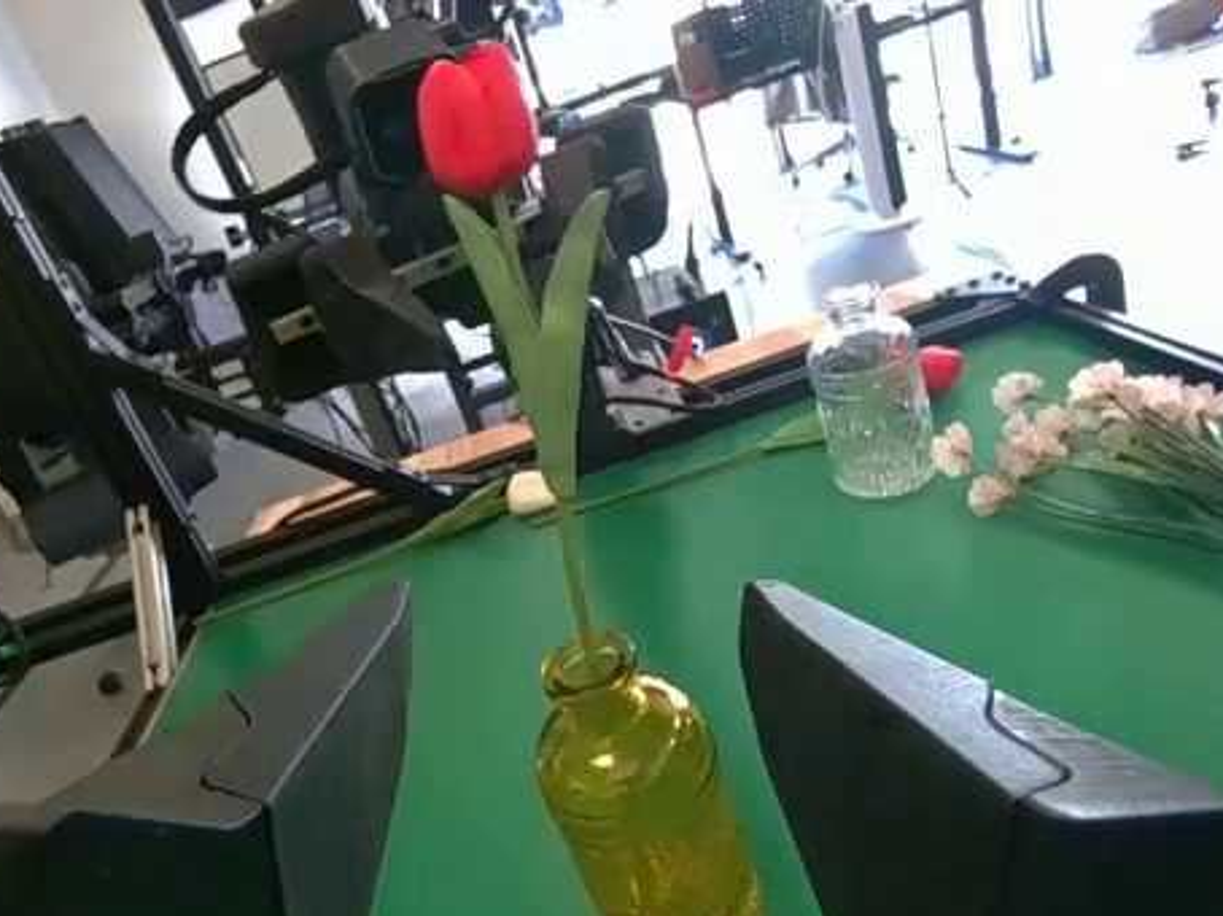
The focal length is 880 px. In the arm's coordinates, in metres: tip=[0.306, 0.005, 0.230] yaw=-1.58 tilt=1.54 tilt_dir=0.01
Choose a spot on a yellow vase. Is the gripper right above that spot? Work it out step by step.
Yellow vase: pixel (647, 793)
Going straight down, the gripper lands: below the picture
Error right in the picture ~ -0.019 m
Error up in the picture ~ 0.129 m
Picture right, in the arm's axes = (cos(yaw), sin(yaw)) = (cos(-1.58), sin(-1.58)) = (-0.009, -1.000)
Picture up, in the arm's axes = (-sin(yaw), cos(yaw)) = (1.000, -0.009)
Move = error right * picture right + error up * picture up = -0.019 * (-0.009, -1.000) + 0.129 * (1.000, -0.009) = (0.129, 0.018) m
New position = tip + move = (0.306, 0.005) + (0.129, 0.018) = (0.435, 0.023) m
Distance to move = sqrt(0.129**2 + 0.018**2) = 0.130 m
Lined up (within 0.02 m)? 0.130 >= 0.02, so no
